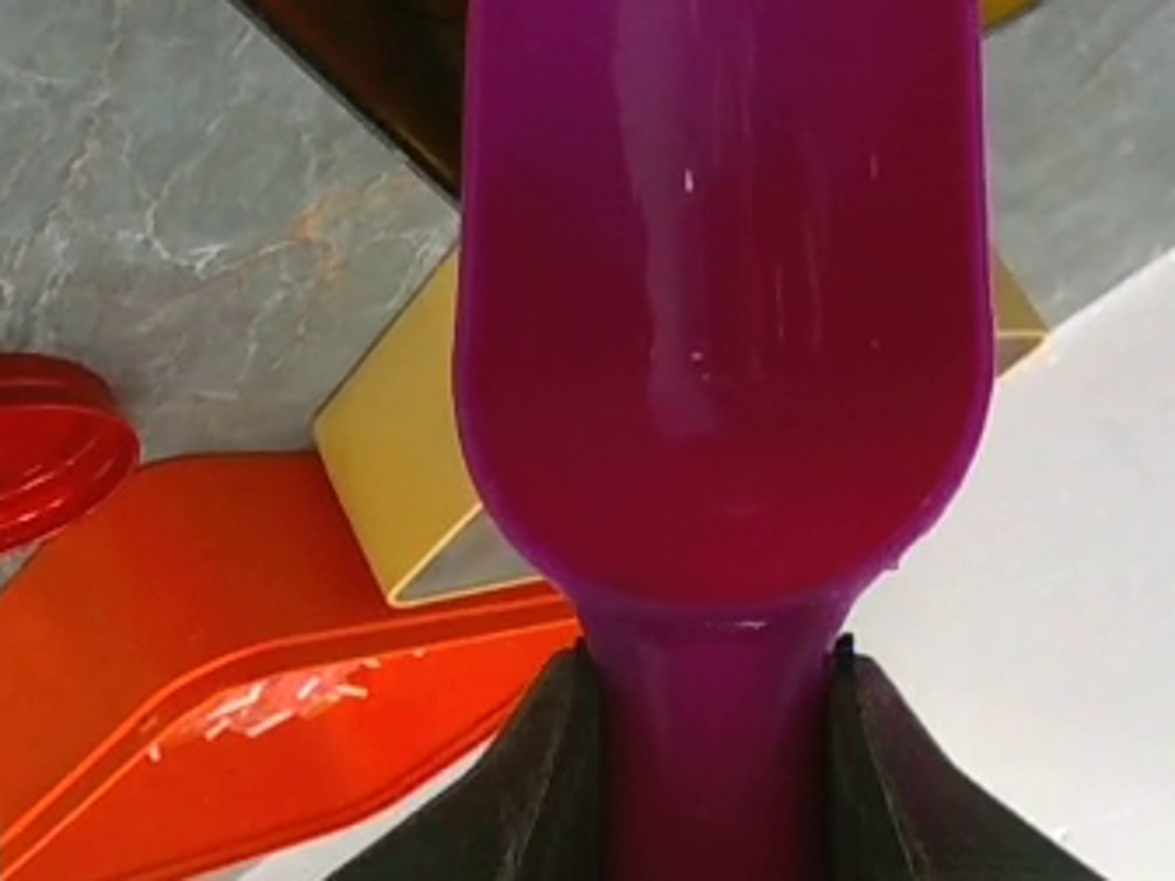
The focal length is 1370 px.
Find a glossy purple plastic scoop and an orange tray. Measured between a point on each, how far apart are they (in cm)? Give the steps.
Glossy purple plastic scoop: pixel (725, 305), depth ≈ 11.7 cm
Orange tray: pixel (197, 690), depth ≈ 31.0 cm
Difference across the image ≈ 13.7 cm
Depth difference = 31.0 − 11.7 = 19.3 cm
Straight-line distance = √(difference across the image² + depth difference²) = √(13.7² + 19.3²) = 23.7 cm
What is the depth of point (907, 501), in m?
0.12
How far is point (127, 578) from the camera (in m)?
0.32
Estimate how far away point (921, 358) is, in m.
0.12
